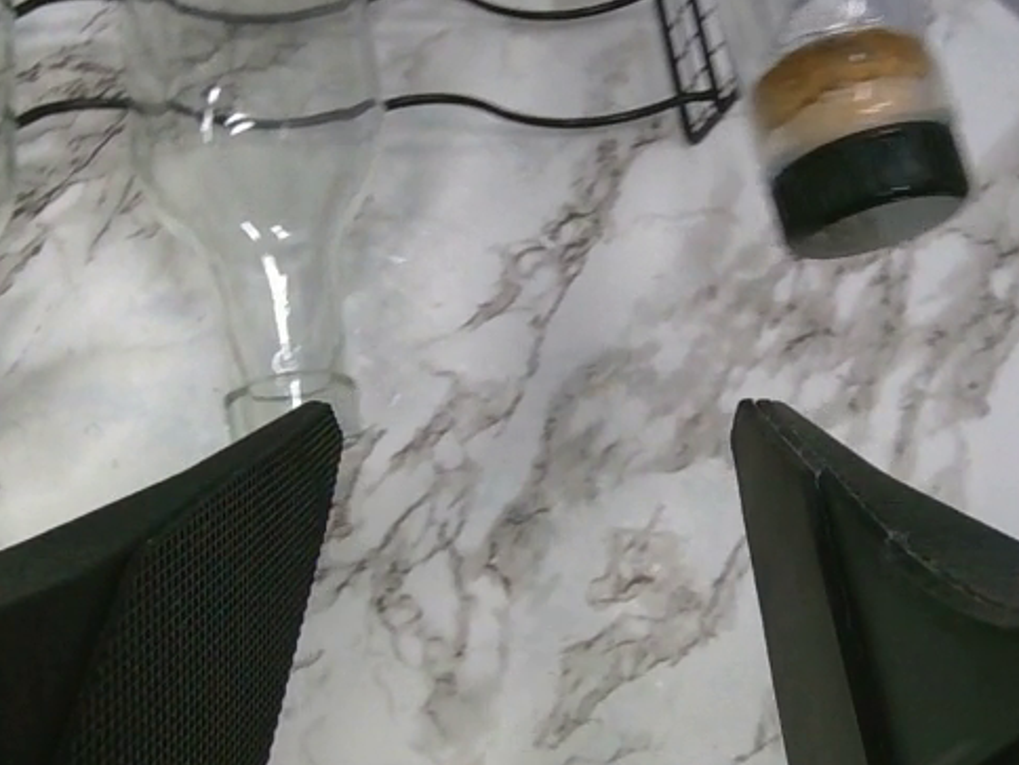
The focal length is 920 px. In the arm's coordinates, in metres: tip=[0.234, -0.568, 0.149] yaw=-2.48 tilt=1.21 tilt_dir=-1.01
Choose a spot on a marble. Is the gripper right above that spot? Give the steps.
Marble: pixel (535, 664)
Going straight down, the gripper lands at: (431, 503)
Gap right in the picture: about 0.031 m
Gap up in the picture: about -0.045 m
Picture right, in the arm's axes = (cos(yaw), sin(yaw)) = (cos(-2.48), sin(-2.48)) = (-0.789, -0.614)
Picture up, in the arm's axes = (-sin(yaw), cos(yaw)) = (0.614, -0.789)
Move = gap right * picture right + gap up * picture up = 0.031 * (-0.789, -0.614) + (-0.045) * (0.614, -0.789) = (-0.052, 0.016) m
New position = tip + move = (0.234, -0.568) + (-0.052, 0.016) = (0.182, -0.552) m
Distance to move = sqrt((-0.052)^2 + 0.016^2) = 0.054 m
Lined up (within 0.02 m)? 0.054 >= 0.02, so no
